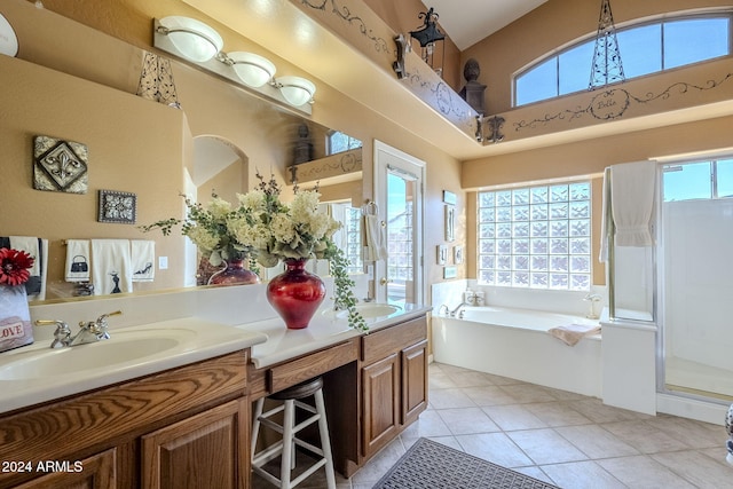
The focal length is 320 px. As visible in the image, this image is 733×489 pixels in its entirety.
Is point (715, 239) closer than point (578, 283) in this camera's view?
Yes

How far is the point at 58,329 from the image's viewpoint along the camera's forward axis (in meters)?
1.02

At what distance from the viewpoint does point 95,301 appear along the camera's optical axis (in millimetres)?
1213

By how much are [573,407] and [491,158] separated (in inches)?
109

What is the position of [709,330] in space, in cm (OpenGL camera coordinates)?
(291, -73, -274)

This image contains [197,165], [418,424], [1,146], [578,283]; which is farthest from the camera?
[578,283]

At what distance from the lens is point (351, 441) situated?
5.72 ft

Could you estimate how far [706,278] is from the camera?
2.74 meters

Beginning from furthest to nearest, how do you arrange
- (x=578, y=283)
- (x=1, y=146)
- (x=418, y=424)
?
(x=578, y=283), (x=418, y=424), (x=1, y=146)

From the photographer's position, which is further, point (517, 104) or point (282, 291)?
point (517, 104)

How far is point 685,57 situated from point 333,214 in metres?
3.53

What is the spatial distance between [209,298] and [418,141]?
8.40 ft

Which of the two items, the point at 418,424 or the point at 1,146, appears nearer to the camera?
the point at 1,146

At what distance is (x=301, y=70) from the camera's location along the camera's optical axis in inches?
83.2

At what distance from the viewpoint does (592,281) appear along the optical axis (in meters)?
3.64

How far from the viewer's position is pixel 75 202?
1.19 m

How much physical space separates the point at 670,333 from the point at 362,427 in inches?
112

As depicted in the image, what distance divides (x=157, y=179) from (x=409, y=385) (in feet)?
5.98

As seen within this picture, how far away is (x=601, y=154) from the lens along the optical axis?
3320 mm

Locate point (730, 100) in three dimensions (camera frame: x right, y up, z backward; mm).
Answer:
(2729, 1083, -2422)

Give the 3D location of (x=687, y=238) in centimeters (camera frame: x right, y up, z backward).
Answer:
(274, 5, -275)

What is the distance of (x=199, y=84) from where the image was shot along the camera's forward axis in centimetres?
157

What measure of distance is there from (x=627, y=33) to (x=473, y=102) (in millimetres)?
1546
